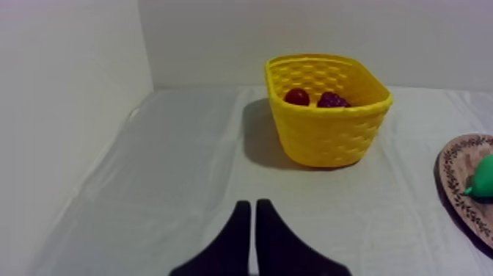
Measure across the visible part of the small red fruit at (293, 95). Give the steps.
True size ≈ 4.8 cm
Edge pixels: (285, 95), (309, 97)
Apparent size = √((309 − 285)² + (97 − 95)²) = 24 px
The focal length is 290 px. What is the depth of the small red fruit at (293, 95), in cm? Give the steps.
Distance = focal length × true size / apparent size = 290 × 4.8 / 24 = 58.0 cm
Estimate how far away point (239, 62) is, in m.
0.684
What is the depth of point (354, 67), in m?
0.512
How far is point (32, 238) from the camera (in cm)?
30.9
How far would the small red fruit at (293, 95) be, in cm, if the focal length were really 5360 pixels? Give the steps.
Distance = focal length × true size / apparent size = 5360 × 4.8 / 24 = 1072.0 cm
